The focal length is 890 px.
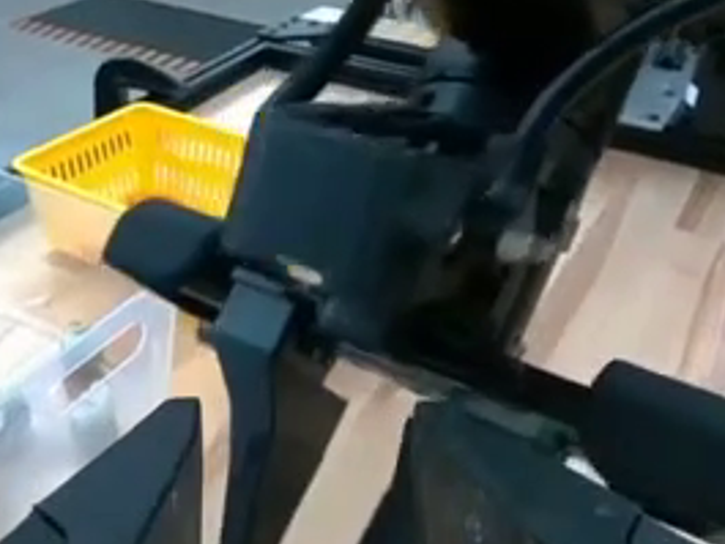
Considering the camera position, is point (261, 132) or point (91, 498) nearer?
point (91, 498)

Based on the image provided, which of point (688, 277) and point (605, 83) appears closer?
point (605, 83)

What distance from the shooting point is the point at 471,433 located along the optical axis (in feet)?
0.32

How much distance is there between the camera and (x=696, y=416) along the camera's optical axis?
7.73 inches

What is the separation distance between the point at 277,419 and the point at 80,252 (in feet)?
0.98

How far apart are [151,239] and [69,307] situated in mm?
225

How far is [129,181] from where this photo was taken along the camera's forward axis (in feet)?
1.85

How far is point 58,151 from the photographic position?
508 mm

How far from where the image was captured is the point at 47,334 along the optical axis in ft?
1.46

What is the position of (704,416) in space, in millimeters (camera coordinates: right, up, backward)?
(70, -30, -196)

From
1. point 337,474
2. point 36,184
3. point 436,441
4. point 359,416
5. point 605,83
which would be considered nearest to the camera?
point 436,441

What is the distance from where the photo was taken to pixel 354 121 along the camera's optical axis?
8.10 inches

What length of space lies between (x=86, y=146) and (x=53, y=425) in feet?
0.81

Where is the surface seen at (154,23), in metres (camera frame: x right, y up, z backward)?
(-0.838, 0.998, -3.478)

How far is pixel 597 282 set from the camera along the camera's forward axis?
1.734ft

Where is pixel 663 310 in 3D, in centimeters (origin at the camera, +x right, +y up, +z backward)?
(16.0, -2.1, -51.0)

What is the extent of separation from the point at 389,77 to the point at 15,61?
8.991 feet

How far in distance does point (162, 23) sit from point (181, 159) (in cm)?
314.3

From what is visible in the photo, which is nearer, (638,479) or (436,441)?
(436,441)

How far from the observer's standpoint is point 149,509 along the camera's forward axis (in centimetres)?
7.3

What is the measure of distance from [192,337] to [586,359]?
0.657ft

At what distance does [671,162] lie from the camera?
666 mm

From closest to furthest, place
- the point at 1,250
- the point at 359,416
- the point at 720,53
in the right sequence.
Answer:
1. the point at 359,416
2. the point at 1,250
3. the point at 720,53
